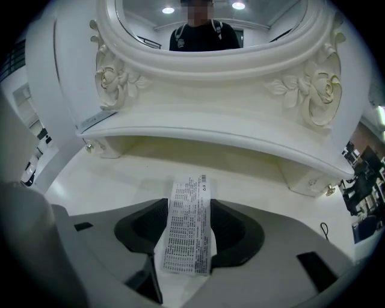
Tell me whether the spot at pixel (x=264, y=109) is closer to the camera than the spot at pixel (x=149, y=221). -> No.
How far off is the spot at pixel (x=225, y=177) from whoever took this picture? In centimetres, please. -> 15.2
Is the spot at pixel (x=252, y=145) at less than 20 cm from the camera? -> Yes.
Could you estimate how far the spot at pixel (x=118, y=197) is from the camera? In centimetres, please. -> 12.2
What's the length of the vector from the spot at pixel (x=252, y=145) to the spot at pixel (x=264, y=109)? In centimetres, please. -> 12.7
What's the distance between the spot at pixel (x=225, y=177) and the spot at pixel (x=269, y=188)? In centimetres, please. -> 8.5
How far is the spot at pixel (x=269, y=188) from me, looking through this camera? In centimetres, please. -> 12.7
